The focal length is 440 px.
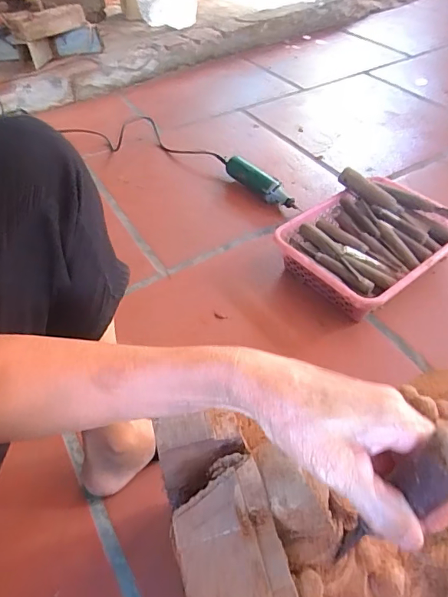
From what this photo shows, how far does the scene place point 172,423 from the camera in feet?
1.114

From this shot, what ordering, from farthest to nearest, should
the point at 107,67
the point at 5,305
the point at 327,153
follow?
the point at 107,67 > the point at 327,153 > the point at 5,305

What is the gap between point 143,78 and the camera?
4.734 ft

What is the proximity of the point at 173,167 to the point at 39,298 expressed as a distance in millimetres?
797

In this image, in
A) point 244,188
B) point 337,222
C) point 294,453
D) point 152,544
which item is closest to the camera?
point 294,453

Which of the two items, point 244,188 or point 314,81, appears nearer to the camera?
point 244,188

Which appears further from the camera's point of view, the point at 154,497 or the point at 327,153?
the point at 327,153

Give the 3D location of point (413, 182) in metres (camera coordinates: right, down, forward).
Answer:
(0.461, -0.286, 1.055)

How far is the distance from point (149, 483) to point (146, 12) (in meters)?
1.752

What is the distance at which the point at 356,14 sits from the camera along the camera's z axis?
1.789m

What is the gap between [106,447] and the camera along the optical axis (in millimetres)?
543

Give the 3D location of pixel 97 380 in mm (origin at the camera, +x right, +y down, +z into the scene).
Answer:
(-85, 54, 297)

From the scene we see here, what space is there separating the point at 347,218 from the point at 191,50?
103.8 cm

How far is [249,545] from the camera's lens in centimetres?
28.9

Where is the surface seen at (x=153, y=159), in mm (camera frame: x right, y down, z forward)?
(-187, -367, 1124)

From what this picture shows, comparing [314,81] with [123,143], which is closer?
[123,143]

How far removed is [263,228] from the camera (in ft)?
3.093

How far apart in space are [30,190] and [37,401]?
0.537ft

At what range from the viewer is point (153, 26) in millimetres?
1703

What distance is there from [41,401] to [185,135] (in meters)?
1.025

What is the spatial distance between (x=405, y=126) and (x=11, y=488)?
1.272 metres

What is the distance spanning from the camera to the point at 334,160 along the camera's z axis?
110.3cm

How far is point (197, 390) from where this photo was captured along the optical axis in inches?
11.05
